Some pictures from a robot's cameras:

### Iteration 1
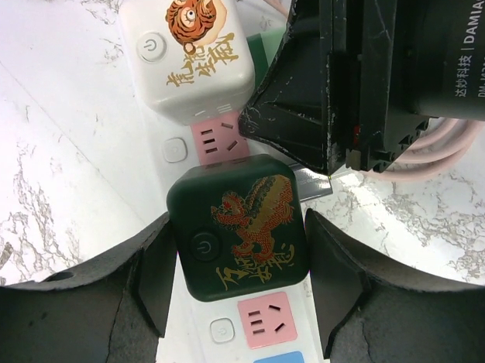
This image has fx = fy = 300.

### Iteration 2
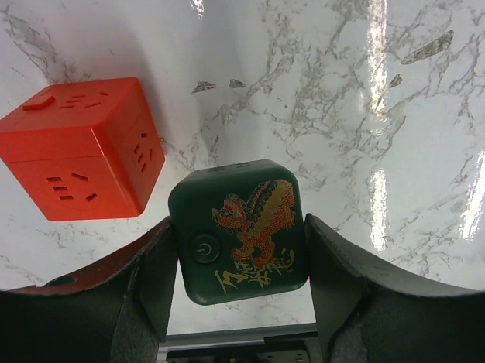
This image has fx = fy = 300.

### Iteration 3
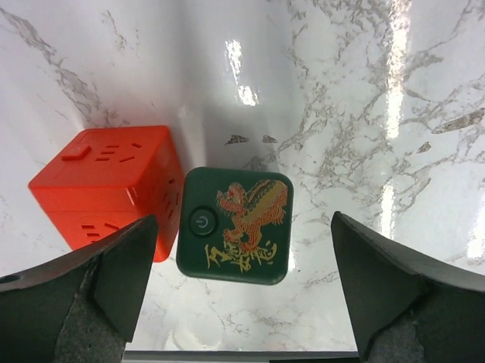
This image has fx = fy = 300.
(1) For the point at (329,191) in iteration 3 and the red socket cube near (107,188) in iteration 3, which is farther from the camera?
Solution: The point at (329,191) in iteration 3.
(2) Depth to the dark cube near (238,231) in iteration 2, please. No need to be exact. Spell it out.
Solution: One hundred twenty-five millimetres.
